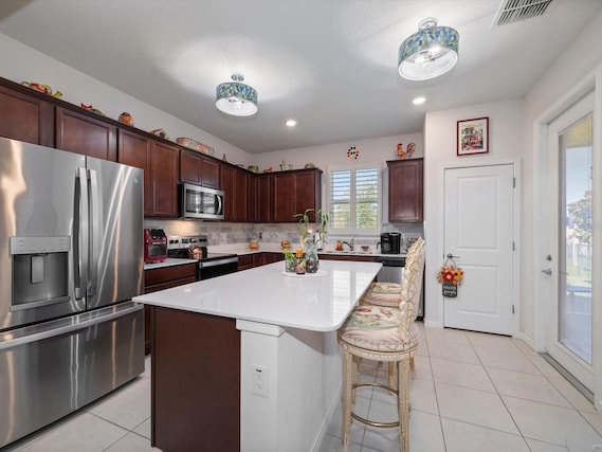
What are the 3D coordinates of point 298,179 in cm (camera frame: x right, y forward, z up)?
(-4, 478, 81)

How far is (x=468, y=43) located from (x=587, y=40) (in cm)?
79

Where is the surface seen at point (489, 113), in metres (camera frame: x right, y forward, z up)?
(2.23, 3.31, 1.33)

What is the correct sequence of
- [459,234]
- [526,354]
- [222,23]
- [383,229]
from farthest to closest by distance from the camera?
[383,229], [459,234], [526,354], [222,23]

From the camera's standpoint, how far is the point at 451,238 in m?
3.49

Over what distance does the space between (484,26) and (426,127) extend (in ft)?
5.15

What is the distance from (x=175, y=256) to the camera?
349cm

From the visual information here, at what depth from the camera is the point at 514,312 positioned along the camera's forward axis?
3.22 meters

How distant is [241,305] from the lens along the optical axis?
4.28 ft

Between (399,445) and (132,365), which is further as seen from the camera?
(132,365)

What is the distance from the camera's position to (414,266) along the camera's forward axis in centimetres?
153

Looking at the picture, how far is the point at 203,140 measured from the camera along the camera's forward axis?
4262 mm

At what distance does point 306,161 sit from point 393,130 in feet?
5.20

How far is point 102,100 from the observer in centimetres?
282

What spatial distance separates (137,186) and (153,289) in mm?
990

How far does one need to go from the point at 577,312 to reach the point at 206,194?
13.3 ft

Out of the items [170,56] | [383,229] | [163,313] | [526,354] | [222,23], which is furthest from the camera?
[383,229]

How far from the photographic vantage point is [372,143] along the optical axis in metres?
4.66

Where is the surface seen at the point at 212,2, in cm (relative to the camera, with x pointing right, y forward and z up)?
(-59, 182, 148)

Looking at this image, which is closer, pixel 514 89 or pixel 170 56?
pixel 170 56

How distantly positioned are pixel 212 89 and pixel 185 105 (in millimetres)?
585

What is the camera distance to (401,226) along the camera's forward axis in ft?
14.6

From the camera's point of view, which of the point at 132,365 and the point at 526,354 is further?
the point at 526,354
